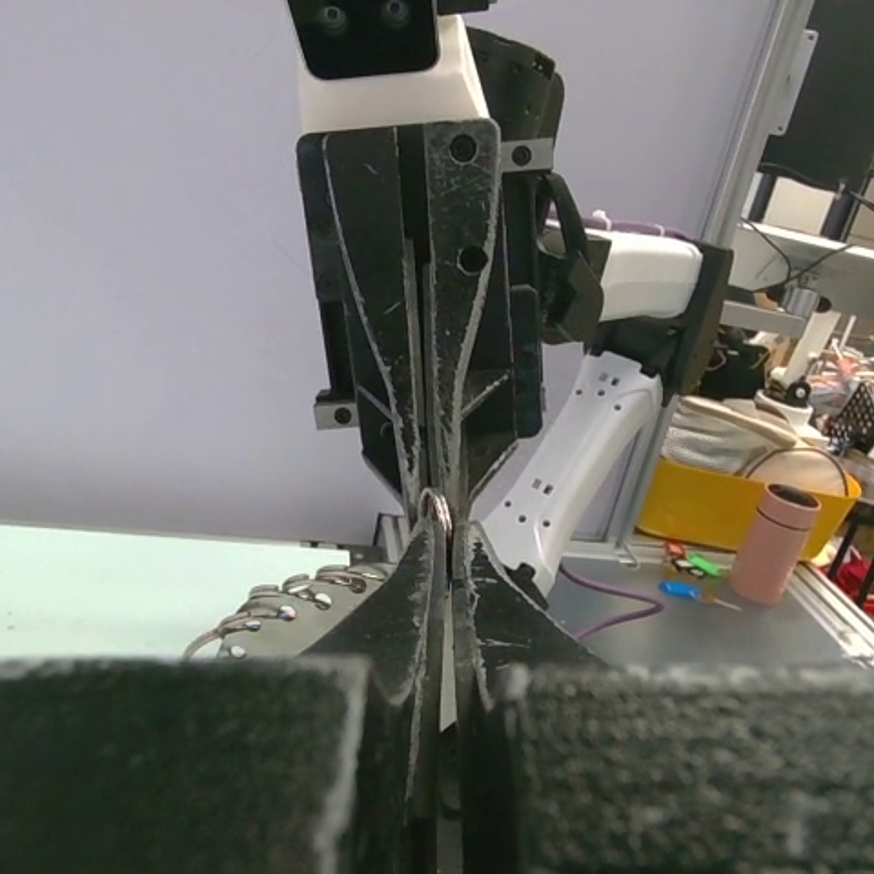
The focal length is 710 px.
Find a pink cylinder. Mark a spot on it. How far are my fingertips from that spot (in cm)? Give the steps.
Where the fingertips would meet: pixel (449, 527), depth: about 14.9 cm
Pink cylinder: pixel (789, 510), depth: about 80.8 cm
Forward = object depth - fingertip depth = 80.8 - 14.9 = 65.9 cm
Right of the fingertips: about 38.0 cm
Down from the fingertips: about 6.0 cm
Total distance = sqrt(forward^2 + right^2 + down^2) = sqrt(65.9^2 + 38.0^2 + 6.0^2) = 76.3 cm
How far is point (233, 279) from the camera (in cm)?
71.6
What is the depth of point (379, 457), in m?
0.209
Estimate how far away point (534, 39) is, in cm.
66.9
